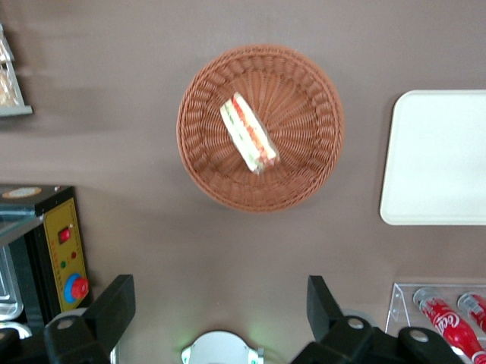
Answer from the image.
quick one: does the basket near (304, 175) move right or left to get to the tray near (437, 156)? right
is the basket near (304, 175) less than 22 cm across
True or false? false
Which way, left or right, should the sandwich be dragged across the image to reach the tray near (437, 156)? right
